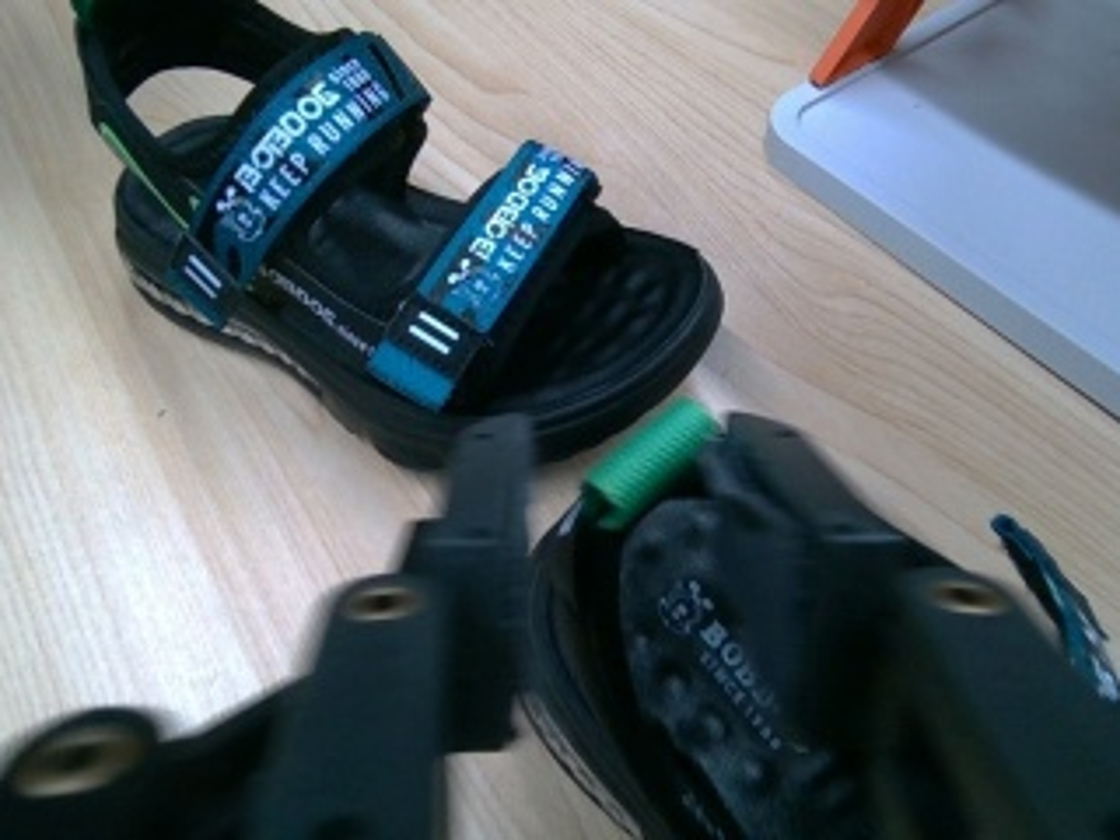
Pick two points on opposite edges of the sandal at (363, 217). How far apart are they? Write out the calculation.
True size ~ 7.5 cm
Edge pixels: (273, 359), (422, 126)
Apparent size = sqrt((422 - 273)**2 + (359 - 126)**2) = 277 px
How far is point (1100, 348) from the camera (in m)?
0.213
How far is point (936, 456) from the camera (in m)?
0.207
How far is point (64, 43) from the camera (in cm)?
32.7
